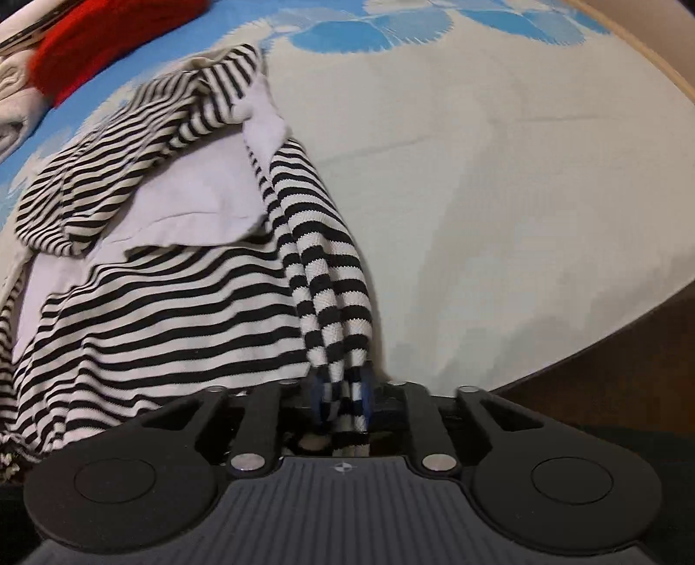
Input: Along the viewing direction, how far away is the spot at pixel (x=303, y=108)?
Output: 0.287 metres
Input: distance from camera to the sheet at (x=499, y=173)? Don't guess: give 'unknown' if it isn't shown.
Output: 0.219 metres
